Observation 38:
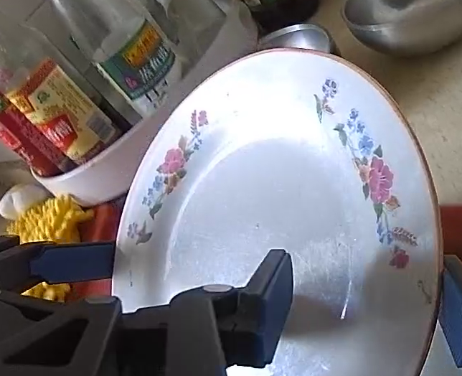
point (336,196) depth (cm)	16.7
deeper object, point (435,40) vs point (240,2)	point (240,2)
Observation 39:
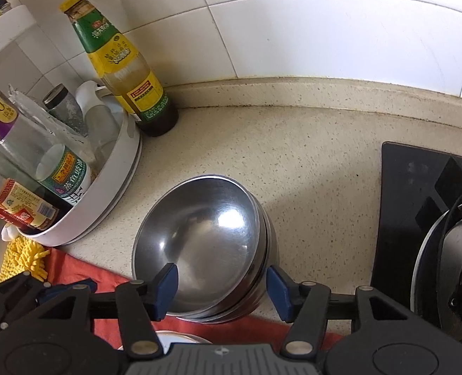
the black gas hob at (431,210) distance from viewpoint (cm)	22.0
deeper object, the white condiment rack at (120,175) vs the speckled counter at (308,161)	white condiment rack
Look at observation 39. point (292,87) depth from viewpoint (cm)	33.8
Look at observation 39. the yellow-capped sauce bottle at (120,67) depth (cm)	30.8
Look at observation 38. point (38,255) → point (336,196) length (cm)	15.1
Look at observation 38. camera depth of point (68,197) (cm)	51.6
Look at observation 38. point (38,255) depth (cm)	24.4
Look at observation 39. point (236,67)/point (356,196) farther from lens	point (236,67)
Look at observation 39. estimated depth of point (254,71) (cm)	35.1
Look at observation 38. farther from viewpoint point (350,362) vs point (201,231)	point (201,231)
